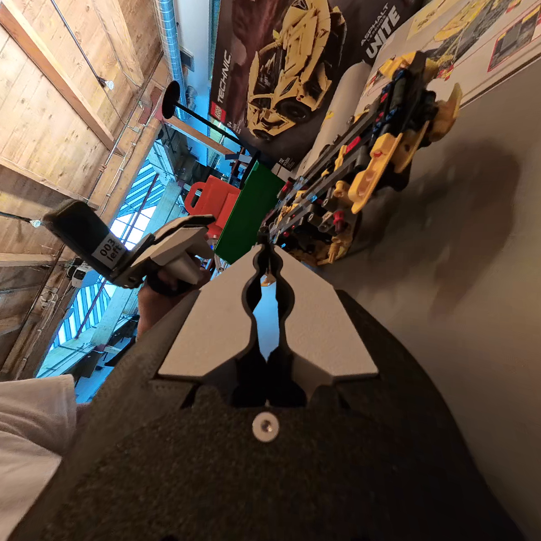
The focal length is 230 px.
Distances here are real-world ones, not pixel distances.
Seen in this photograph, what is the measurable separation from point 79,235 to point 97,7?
4.982 metres

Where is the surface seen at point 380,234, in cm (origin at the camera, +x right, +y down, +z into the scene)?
(8.9, -3.0, 18.4)

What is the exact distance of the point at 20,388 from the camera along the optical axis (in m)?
0.291

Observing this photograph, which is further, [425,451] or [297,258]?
[297,258]

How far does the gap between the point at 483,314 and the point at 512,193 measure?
0.061 m

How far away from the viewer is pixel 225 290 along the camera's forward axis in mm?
95

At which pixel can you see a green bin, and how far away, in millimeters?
[248,210], 624 millimeters

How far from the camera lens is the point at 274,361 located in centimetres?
23.6

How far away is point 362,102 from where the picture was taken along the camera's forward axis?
10.97 inches

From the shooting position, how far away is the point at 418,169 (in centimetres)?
17.5

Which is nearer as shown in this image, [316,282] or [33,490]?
[316,282]

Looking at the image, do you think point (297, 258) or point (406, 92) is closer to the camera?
point (406, 92)

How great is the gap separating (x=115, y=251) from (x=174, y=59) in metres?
5.200

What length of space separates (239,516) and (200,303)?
0.203 ft

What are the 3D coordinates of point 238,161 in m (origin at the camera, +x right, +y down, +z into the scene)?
(-0.564, -1.939, 4.041)

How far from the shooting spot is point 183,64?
491.1 cm

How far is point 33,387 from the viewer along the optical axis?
0.299 metres

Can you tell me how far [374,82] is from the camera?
273 mm
